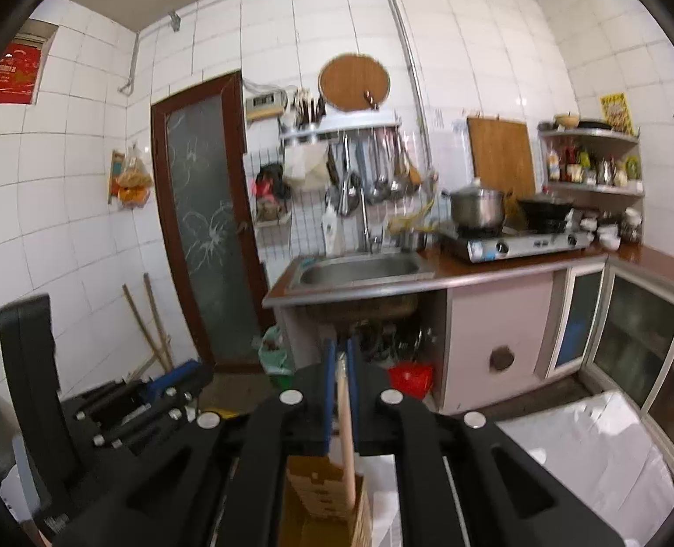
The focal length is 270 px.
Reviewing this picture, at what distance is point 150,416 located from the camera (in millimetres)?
111

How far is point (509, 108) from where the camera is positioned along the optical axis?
44.68 inches

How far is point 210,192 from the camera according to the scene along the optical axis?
1.352 m

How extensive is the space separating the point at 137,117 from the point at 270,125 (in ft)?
3.267

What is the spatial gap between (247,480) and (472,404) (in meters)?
1.352

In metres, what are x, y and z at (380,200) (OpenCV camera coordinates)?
(0.203, -0.342, 1.226)

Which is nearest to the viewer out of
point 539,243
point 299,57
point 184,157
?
point 539,243

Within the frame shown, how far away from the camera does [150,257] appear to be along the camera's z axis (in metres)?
1.455

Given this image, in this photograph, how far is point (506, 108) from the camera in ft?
3.733

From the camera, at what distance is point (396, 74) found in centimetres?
112.6

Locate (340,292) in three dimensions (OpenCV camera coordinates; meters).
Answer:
(0.010, 0.060, 0.845)

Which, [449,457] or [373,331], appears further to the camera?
[373,331]

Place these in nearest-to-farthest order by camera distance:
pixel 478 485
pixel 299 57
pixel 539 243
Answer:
pixel 478 485 → pixel 539 243 → pixel 299 57

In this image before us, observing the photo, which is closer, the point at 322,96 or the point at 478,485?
the point at 478,485

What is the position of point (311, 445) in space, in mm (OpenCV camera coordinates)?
(-7, 49, 65)

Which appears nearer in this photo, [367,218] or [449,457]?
[449,457]

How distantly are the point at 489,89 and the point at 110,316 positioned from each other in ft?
8.346

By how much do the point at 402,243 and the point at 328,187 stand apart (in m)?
0.457

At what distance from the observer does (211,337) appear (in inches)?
64.29

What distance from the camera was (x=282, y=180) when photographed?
117.9 cm

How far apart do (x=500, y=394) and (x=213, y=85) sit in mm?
2260

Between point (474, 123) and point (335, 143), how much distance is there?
783 mm

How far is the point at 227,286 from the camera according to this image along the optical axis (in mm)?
1513
